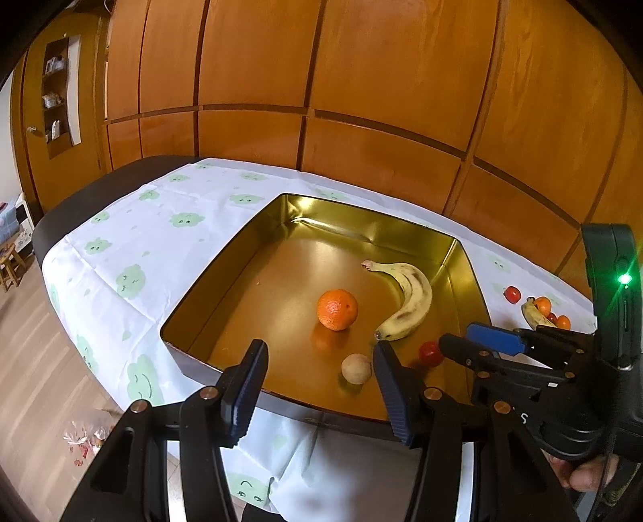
What's the camera-distance offset of the spot at pixel (x=295, y=273) beyond the spot at pixel (x=321, y=346)?
That's about 68 millimetres.
How far away does the spot at pixel (x=284, y=191) sit from the point where this was shot?
Approximately 463 millimetres.
depth of the spot at pixel (x=412, y=366)
Looks like 223 millimetres.
Estimate the extra distance from the camera to the spot at pixel (x=263, y=337) compared with the spot at pixel (x=271, y=382).
The gap is 32 millimetres.
i need the depth for the spot at pixel (x=498, y=340)
Roughly 154 millimetres.
Kindly provide the distance between the spot at pixel (x=295, y=273) and the spot at pixel (x=412, y=366).
Best guess: 170 millimetres.
